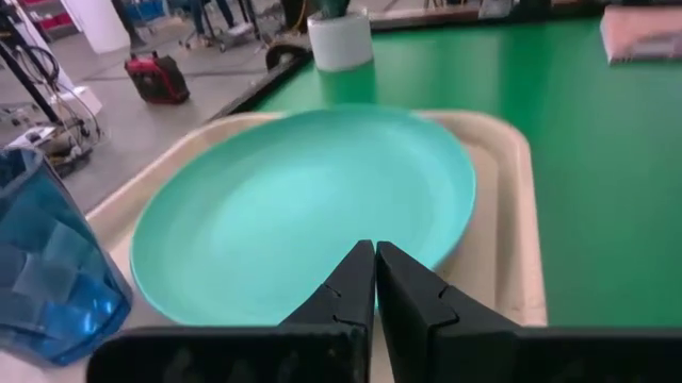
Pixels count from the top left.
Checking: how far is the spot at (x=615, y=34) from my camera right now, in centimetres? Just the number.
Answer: 45.1
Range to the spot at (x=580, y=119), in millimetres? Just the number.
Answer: 336
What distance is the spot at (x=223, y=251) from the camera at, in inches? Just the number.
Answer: 10.5
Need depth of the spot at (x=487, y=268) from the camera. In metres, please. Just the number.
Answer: 0.219
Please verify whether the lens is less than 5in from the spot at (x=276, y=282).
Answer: no
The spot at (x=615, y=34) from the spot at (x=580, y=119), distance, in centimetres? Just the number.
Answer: 21.9
